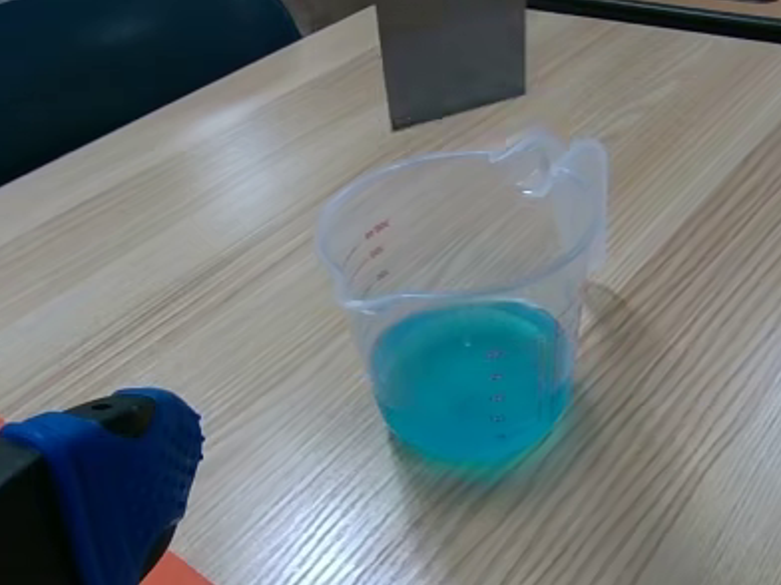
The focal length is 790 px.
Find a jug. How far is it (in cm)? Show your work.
Pixel: (457, 255)
Opposite edges: (450, 153), (520, 452)
Apparent size = √((520 − 450)² + (452 − 153)²) = 307 px
True size ≈ 11.4 cm
Depth = focal length × true size ÷ apparent size = 790 × 11.4 ÷ 307 = 29.3 cm
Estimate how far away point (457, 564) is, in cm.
26.1
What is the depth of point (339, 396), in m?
0.327
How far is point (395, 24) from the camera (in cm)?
20.3
